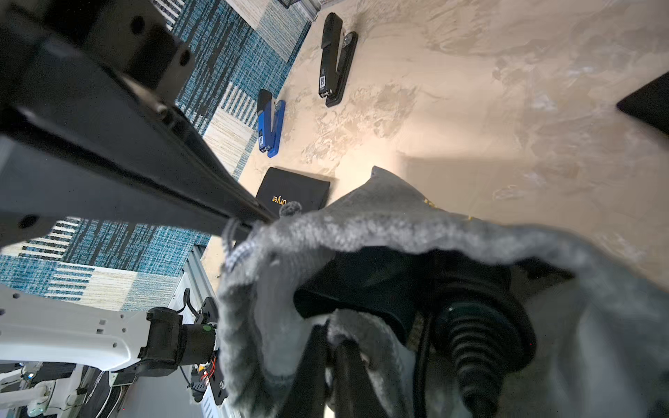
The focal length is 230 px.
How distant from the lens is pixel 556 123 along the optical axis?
0.719 ft

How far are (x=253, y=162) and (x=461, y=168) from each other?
1.630ft

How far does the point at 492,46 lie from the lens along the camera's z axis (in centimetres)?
28.3

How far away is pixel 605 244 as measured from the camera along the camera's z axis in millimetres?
177

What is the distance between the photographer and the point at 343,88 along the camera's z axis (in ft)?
1.47

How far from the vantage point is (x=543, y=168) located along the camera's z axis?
0.22 m

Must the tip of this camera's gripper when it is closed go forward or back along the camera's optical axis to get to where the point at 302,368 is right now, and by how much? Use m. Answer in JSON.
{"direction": "back", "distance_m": 0.024}

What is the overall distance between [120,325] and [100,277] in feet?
1.26

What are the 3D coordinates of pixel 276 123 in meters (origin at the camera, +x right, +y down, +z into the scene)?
(-0.132, -0.188, 0.567)

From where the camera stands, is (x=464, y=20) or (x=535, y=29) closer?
(x=535, y=29)

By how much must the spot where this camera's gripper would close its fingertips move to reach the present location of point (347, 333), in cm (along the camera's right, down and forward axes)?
(0.5, -0.9, -1.3)

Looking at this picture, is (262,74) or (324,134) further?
(262,74)

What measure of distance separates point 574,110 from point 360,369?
28.7 centimetres

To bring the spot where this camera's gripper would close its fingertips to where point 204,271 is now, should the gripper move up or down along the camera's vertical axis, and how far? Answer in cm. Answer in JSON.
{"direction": "down", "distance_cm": 10.6}

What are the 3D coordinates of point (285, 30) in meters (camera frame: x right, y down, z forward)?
(-0.131, -0.472, 0.673)

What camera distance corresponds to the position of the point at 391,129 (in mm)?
344

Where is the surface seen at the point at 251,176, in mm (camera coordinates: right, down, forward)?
(-202, -73, 599)

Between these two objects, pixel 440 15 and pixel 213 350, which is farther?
pixel 213 350

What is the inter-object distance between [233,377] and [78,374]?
1.49 meters

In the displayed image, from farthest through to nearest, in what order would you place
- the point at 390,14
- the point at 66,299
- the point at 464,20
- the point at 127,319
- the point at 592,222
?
the point at 66,299 → the point at 390,14 → the point at 127,319 → the point at 464,20 → the point at 592,222

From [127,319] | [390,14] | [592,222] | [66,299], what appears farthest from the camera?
[66,299]

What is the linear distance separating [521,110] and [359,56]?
31.0 centimetres

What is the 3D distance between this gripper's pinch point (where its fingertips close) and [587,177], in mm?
246

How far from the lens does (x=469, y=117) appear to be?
27.4cm

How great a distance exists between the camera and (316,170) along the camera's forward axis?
43.1 centimetres

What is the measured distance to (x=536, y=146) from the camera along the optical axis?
8.82 inches

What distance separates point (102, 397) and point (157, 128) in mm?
909
